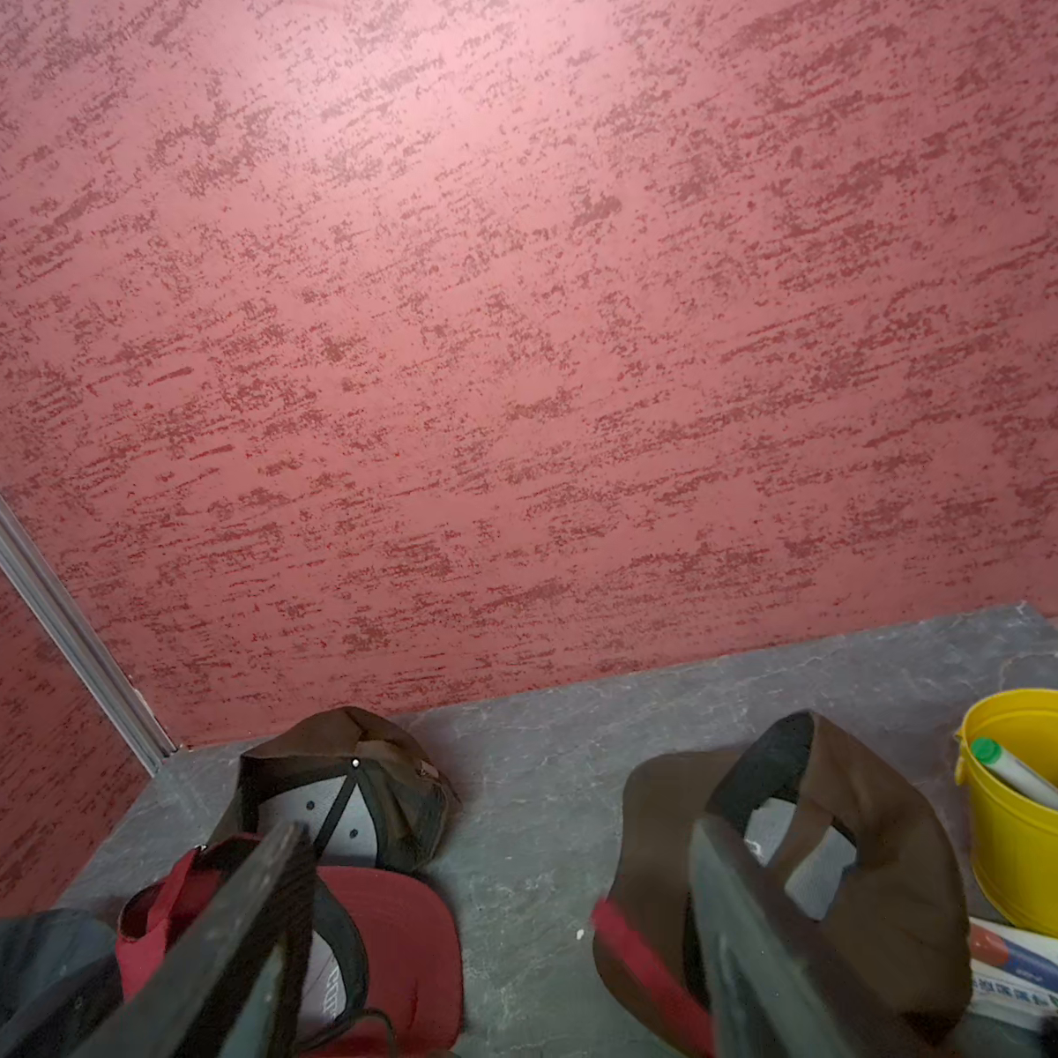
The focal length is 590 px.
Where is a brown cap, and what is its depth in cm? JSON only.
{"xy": [343, 777], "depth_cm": 66.7}
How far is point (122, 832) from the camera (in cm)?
79.2
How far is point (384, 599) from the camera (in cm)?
73.2
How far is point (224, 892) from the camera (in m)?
0.072
